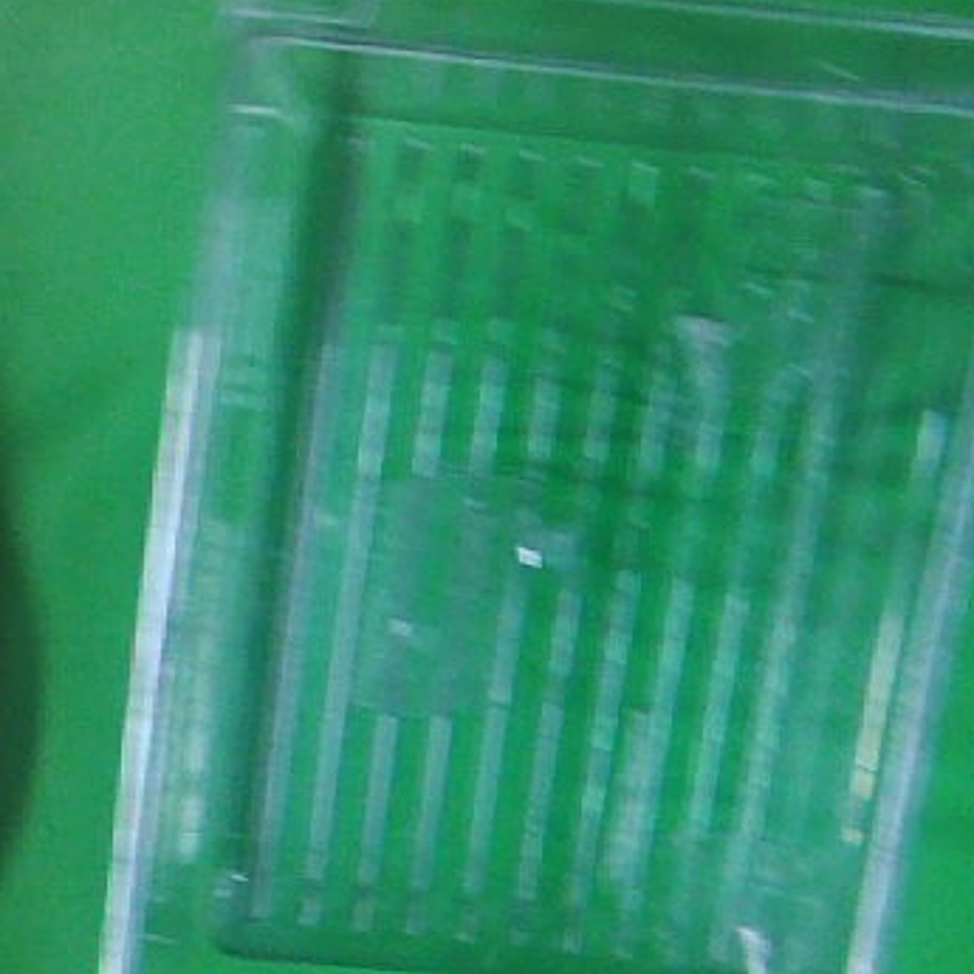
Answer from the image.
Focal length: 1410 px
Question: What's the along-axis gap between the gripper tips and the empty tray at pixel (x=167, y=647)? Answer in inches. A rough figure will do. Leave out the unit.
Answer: 6

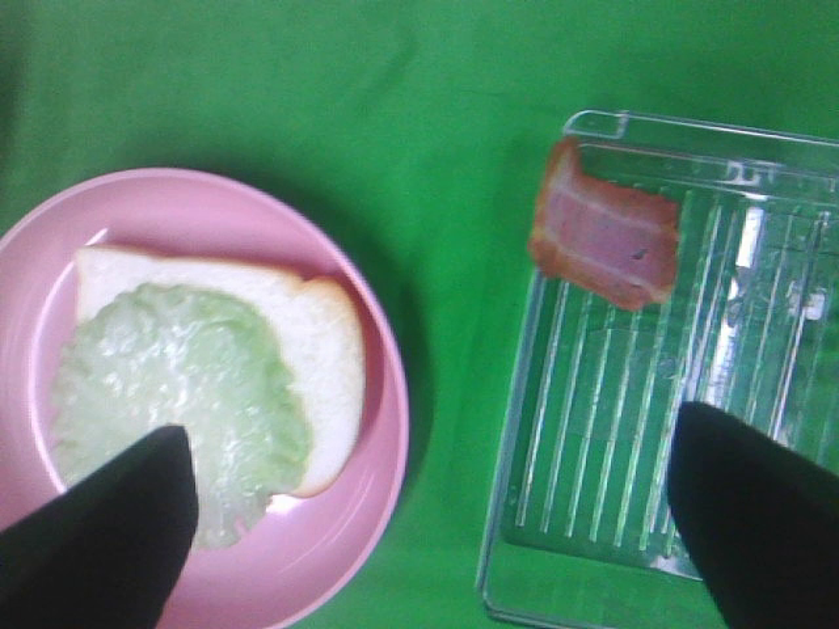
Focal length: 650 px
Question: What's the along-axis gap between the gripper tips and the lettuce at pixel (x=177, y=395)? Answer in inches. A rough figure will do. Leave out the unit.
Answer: 6

